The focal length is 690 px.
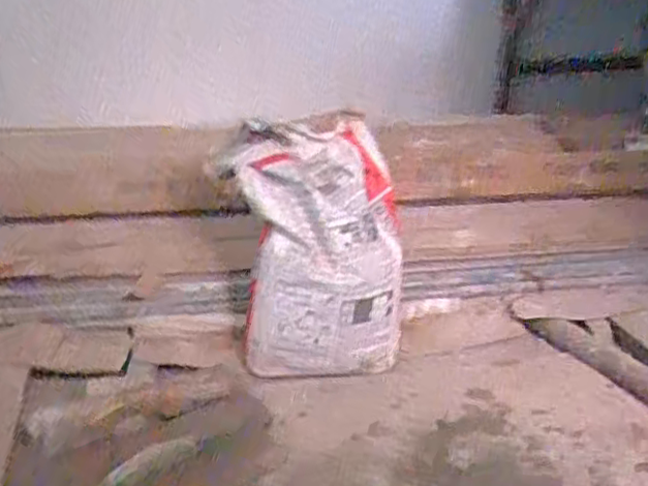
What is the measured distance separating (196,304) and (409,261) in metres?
0.370

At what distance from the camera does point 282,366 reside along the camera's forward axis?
103.7cm

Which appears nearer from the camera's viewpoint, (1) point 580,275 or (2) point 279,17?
(2) point 279,17

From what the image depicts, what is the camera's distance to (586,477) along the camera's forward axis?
888 mm

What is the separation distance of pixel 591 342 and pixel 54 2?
3.550 feet

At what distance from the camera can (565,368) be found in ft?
3.587

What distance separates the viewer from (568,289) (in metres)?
1.219

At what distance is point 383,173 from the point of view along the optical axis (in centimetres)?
101.3

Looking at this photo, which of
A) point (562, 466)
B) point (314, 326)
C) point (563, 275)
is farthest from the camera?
point (563, 275)

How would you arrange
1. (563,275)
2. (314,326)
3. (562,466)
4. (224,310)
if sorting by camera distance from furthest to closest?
1. (563,275)
2. (224,310)
3. (314,326)
4. (562,466)

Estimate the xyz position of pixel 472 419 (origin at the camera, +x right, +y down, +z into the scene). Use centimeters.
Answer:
(20.9, 24.7, 97.0)

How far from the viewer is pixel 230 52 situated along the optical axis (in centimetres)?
113.8

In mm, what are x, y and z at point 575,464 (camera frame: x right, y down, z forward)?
(329, 290, 907)

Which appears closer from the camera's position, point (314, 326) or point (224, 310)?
point (314, 326)

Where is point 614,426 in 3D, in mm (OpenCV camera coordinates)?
(406, 257, 971)

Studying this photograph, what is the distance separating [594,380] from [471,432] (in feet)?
0.813

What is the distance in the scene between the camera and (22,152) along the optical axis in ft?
4.387

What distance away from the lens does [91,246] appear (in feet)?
4.020

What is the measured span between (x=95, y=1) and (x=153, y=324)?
56.0 cm

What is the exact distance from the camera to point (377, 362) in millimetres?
1056

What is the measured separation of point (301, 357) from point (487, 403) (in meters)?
0.279

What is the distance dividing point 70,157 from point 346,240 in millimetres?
645

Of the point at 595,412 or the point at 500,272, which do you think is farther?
the point at 500,272
